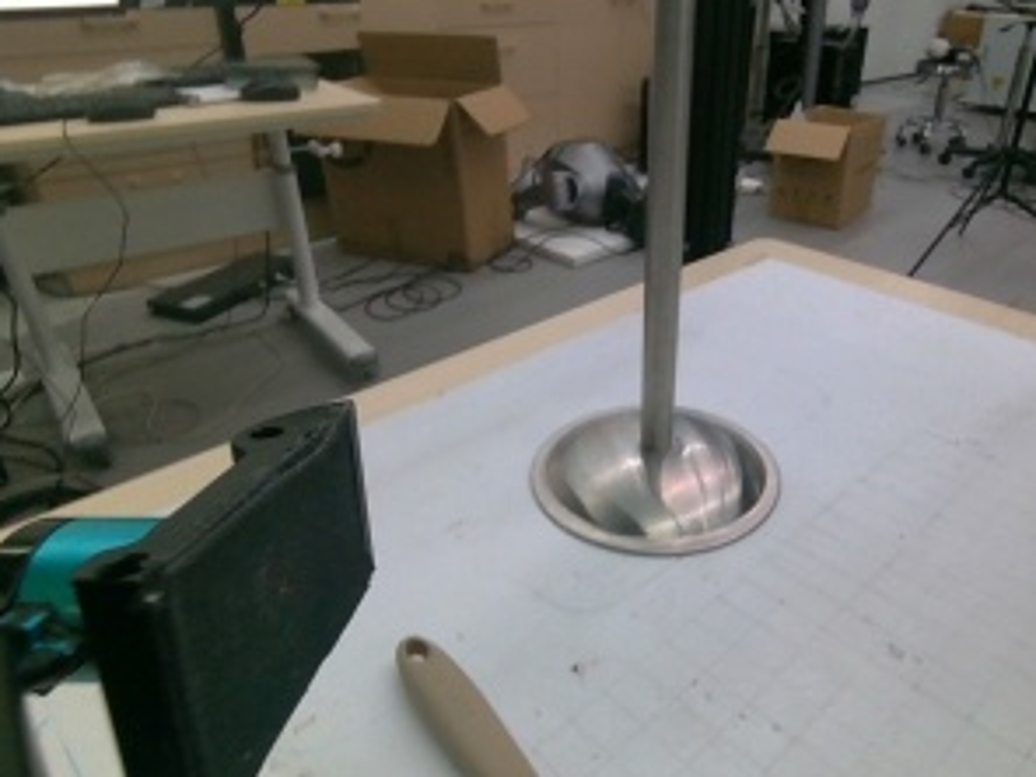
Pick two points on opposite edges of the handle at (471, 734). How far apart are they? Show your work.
Real size ≈ 2.0 cm
Endpoints: (450, 750), (495, 718)
Size in pixels = √((495 − 450)² + (750 − 718)²) = 55 px
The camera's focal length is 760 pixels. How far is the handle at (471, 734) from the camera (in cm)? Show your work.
Distance = focal length × real size / size in pixels = 760 × 2.0 / 55 = 27.6 cm
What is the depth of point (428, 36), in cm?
235.8
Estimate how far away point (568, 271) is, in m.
2.437
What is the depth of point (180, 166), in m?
1.984
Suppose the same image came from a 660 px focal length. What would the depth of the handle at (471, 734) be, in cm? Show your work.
Distance = focal length × real size / size in pixels = 660 × 2.0 / 55 = 24.0 cm
